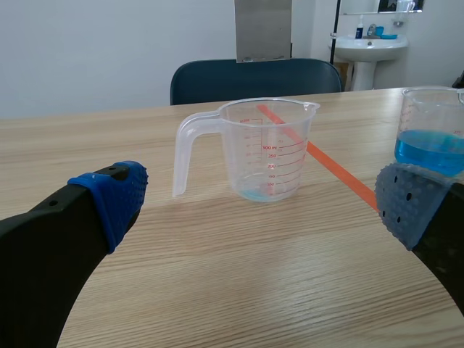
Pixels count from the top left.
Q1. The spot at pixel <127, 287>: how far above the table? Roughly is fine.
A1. 0 cm

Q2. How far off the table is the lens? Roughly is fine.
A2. 16 cm

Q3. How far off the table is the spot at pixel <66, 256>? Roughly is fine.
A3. 11 cm

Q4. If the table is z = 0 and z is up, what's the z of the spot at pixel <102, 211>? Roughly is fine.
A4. 11 cm

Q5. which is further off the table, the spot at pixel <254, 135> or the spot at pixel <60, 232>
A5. the spot at pixel <60, 232>

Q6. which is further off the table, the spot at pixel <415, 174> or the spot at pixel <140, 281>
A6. the spot at pixel <415, 174>

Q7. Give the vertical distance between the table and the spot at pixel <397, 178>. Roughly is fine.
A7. 12 cm

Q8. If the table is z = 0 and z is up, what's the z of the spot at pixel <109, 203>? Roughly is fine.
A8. 11 cm

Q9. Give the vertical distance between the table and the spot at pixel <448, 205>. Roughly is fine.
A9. 12 cm

